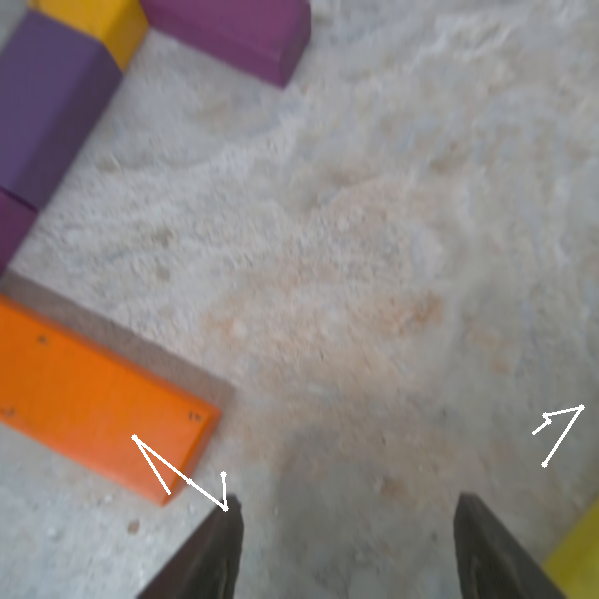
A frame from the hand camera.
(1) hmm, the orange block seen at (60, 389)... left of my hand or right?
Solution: left
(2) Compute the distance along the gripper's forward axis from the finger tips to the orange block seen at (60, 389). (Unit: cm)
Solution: 2.3
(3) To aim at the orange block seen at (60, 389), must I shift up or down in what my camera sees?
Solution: up
